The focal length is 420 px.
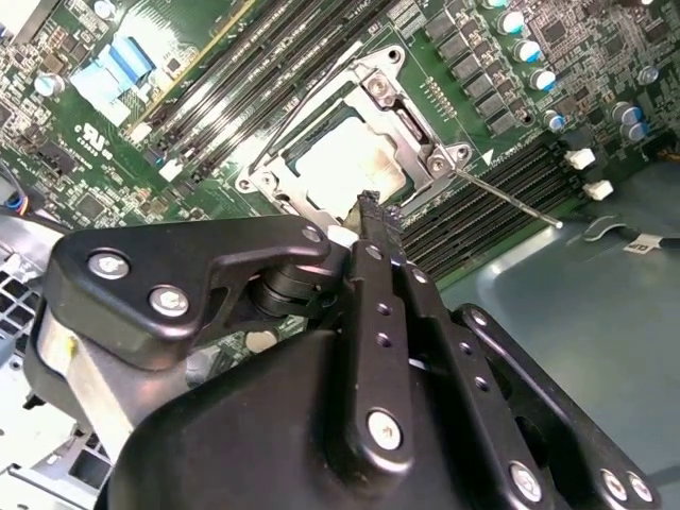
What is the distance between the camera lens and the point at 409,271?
0.406ft

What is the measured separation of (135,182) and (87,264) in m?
0.165

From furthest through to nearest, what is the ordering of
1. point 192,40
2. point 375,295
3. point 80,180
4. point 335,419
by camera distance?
1. point 80,180
2. point 192,40
3. point 375,295
4. point 335,419

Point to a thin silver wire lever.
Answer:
(510, 201)

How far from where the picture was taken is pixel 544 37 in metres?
0.177

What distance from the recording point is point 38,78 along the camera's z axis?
0.183 m

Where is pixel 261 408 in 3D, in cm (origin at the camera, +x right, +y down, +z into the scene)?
(-1.2, 2.4, 6.5)

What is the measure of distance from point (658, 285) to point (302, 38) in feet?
0.575

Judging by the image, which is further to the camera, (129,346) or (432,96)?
(432,96)

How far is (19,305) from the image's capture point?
0.249 meters

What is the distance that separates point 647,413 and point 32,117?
0.281 meters

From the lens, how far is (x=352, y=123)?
191mm

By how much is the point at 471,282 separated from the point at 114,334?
0.202 metres

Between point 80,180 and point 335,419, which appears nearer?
point 335,419

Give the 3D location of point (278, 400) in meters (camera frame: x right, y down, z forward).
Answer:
(-0.010, 0.024, 0.068)

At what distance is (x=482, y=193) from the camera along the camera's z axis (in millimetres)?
212

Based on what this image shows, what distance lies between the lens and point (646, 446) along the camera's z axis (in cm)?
12.8

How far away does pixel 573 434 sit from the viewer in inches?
3.40
